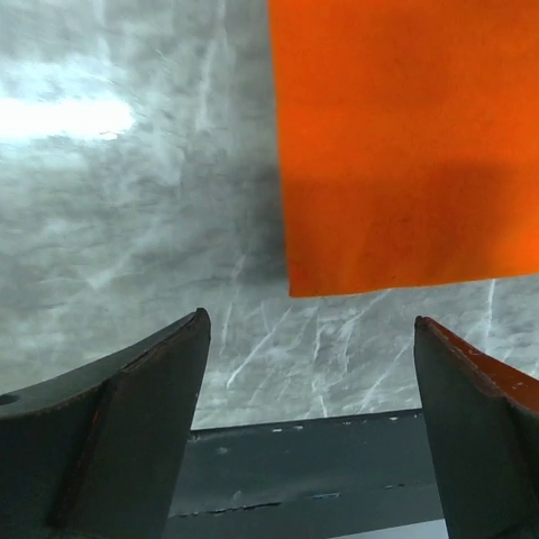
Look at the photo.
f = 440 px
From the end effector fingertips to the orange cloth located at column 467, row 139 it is 85mm.
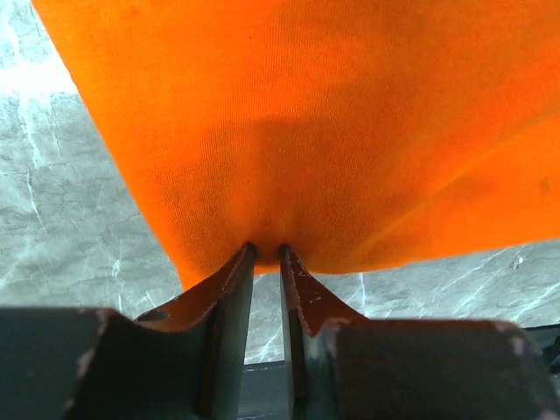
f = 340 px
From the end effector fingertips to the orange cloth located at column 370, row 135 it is 67mm.
